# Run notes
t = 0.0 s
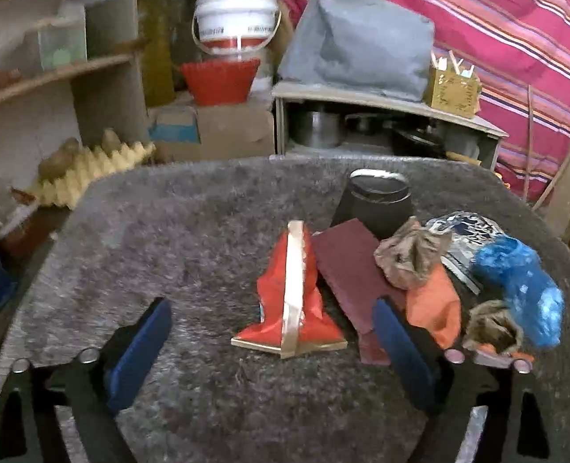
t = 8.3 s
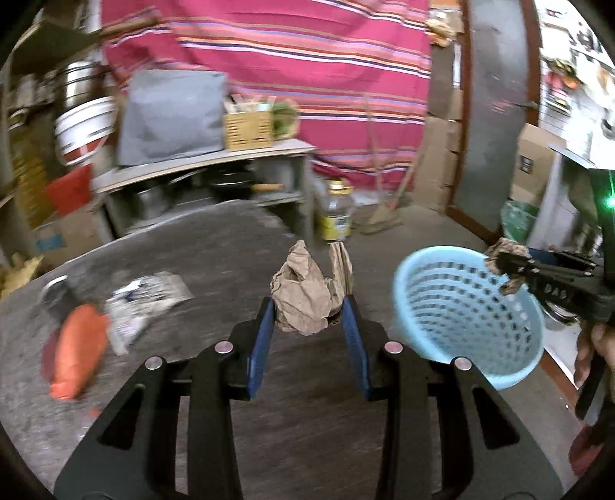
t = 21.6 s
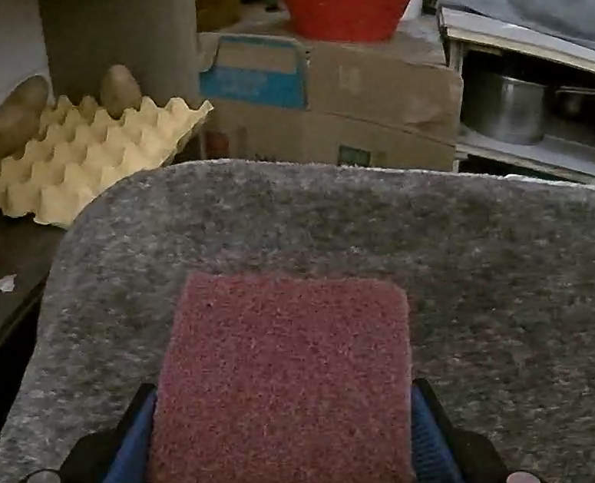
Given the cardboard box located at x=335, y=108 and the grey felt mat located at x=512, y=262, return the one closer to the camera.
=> Going with the grey felt mat.
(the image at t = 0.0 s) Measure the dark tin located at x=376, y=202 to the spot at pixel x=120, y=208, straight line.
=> approx 29.2 cm
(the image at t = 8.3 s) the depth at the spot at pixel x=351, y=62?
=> Its depth is about 98.3 cm.
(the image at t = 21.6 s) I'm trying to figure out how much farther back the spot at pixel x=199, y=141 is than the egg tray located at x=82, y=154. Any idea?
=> 15.2 cm more distance.
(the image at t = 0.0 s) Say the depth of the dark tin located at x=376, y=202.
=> Roughly 21.3 cm from the viewpoint.
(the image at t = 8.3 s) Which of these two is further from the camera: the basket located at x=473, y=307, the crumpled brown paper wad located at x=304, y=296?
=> the basket
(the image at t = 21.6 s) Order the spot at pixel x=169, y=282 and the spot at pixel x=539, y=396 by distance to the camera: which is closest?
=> The spot at pixel x=539, y=396 sits closer.
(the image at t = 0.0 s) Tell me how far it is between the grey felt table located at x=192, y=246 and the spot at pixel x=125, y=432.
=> 18.1 cm or so.
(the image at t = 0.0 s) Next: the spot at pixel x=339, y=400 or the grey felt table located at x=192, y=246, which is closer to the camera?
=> Looks like the spot at pixel x=339, y=400.
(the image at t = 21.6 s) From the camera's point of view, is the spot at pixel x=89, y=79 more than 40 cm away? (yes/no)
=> Yes
